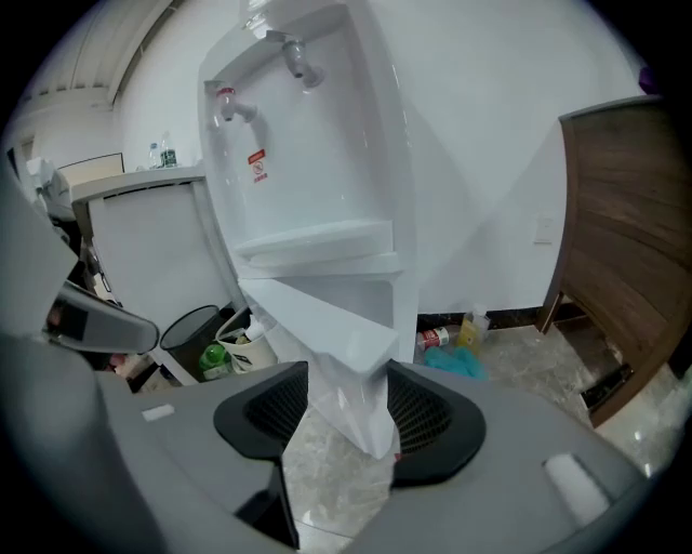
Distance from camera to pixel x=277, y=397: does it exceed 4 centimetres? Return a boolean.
true
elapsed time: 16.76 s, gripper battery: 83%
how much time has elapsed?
16.76 s
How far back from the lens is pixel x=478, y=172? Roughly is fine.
30 centimetres
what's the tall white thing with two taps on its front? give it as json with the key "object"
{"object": "water dispenser"}
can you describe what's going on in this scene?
a gripper is reaching toward a white water dispenser that stands against a white wall, with a white panel held between or just behind the jaws. there's a white counter and some bins on the left, and a brown wooden piece of furniture on the right. a few bottles and a light blue item are lying on the shiny tiled floor.
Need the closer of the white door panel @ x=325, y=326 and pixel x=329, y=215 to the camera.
the white door panel @ x=325, y=326
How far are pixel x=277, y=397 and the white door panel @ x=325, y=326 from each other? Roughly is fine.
6 centimetres
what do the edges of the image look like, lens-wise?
fisheye distortion with dark, rounded corners
